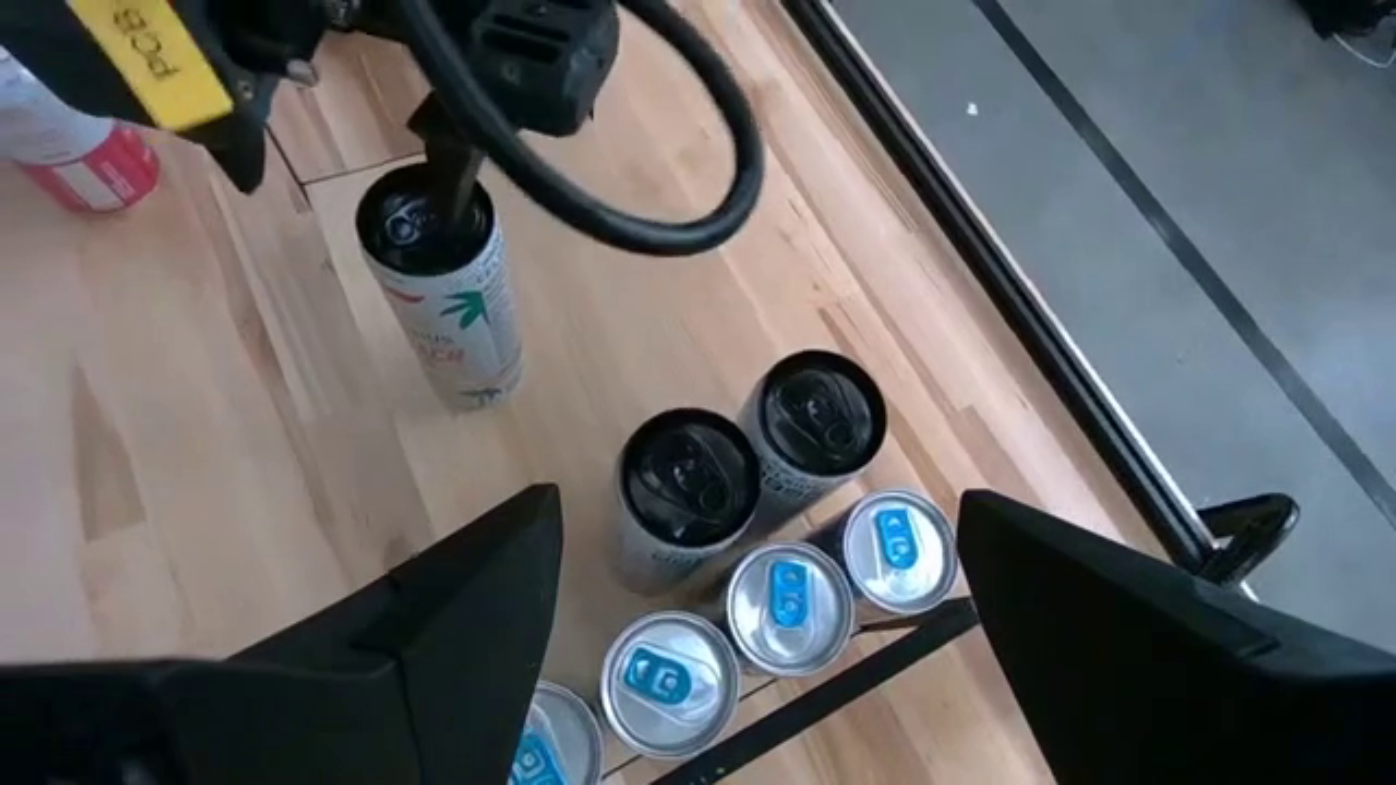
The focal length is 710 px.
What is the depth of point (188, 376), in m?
0.442
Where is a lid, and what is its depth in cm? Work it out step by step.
Position in the image: (788, 585)
Edges: (789, 544), (789, 674)
Size in pixels = 674 - 544 = 130 px
Real size ≈ 5.0 cm
Distance from the camera = focal length * real size / size in pixels = 710 * 5.0 / 130 = 27.3 cm
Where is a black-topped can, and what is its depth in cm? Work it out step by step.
Position in the image: (812, 417)
Edges: (759, 383), (833, 489)
Size in pixels = sqrt((833 - 759)^2 + (489 - 383)^2) = 129 px
Real size ≈ 5.1 cm
Distance from the camera = focal length * real size / size in pixels = 710 * 5.1 / 129 = 28.1 cm
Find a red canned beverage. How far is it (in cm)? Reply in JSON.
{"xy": [79, 153], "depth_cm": 42.2}
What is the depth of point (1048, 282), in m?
1.691
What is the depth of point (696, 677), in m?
0.264
